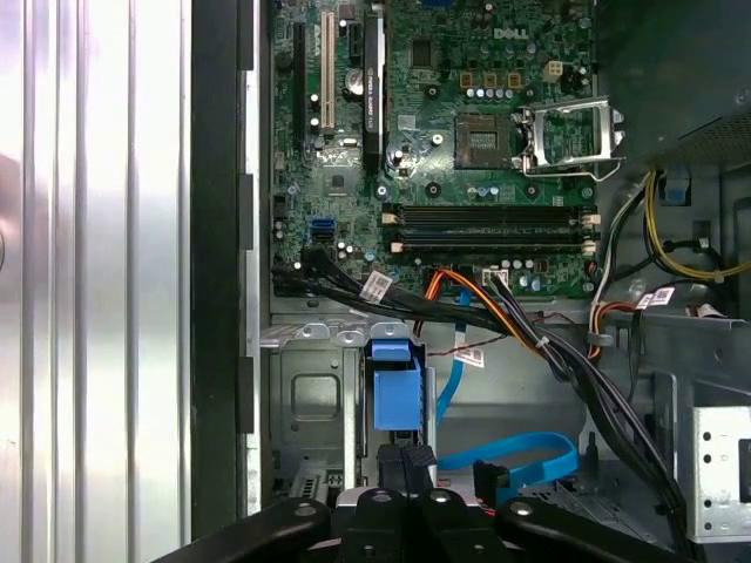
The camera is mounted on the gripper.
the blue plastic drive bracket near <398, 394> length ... 4.0 cm
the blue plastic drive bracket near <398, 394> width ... 2.1 cm
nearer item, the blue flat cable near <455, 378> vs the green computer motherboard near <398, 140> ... The blue flat cable
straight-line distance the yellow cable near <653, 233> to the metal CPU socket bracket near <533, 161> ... 9.9 cm
